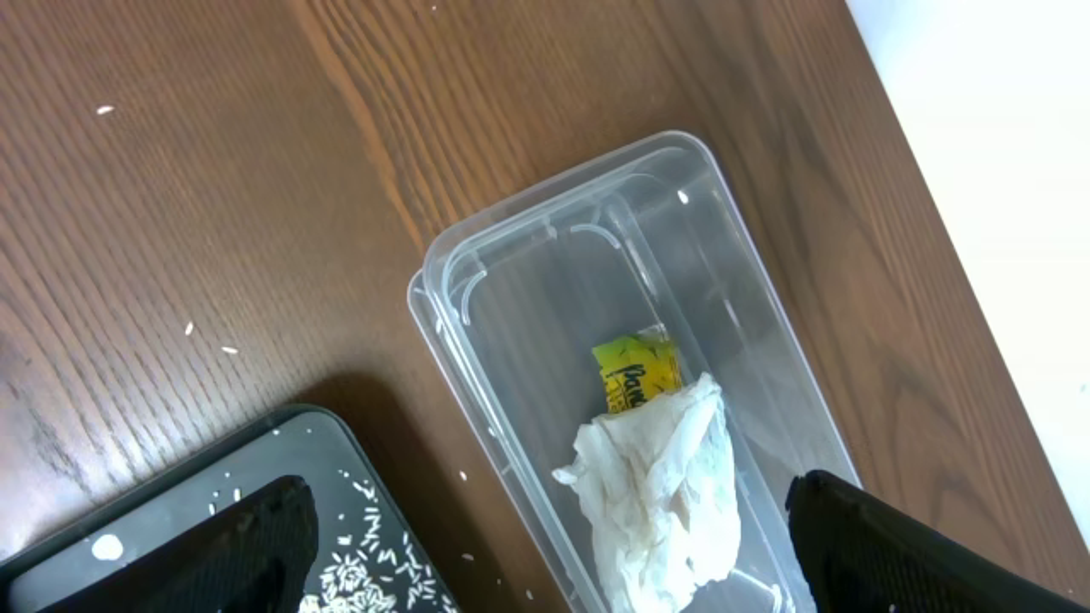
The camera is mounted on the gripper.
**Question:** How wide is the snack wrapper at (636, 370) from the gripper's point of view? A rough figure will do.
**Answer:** 4 cm

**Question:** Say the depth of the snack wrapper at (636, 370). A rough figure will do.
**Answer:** 31 cm

